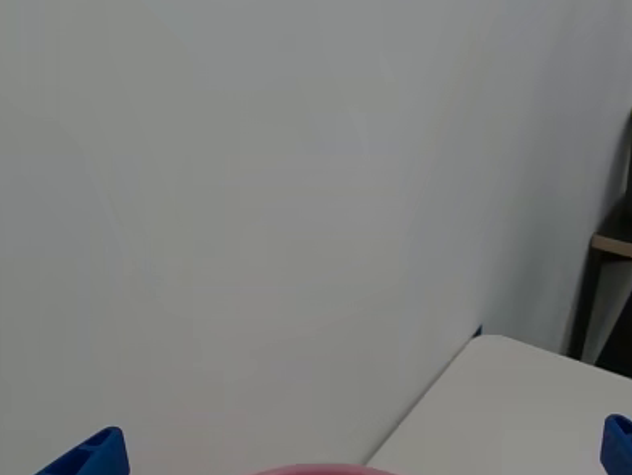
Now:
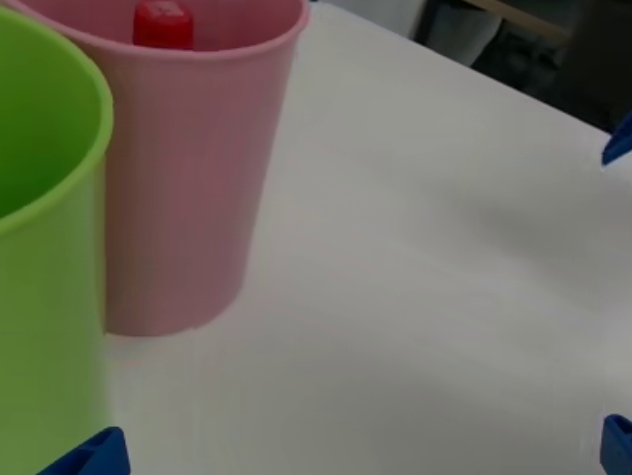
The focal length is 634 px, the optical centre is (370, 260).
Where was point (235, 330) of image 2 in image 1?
out of view
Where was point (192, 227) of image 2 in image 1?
out of view
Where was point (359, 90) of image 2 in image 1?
[553, 462]
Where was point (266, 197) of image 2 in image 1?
out of view
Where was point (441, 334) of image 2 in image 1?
out of view
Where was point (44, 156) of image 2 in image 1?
out of view
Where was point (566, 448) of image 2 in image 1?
out of view
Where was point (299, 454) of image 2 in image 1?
out of view
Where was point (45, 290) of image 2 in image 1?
out of view
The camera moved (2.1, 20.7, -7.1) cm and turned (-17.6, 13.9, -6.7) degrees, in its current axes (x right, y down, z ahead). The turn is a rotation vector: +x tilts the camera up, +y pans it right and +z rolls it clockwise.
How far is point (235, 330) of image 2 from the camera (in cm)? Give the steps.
Same point in image 1: out of view, so can't triangulate
Depth ≈ 46.4 cm
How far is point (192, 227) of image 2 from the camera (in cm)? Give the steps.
Same point in image 1: out of view, so can't triangulate
Depth ≈ 37.5 cm
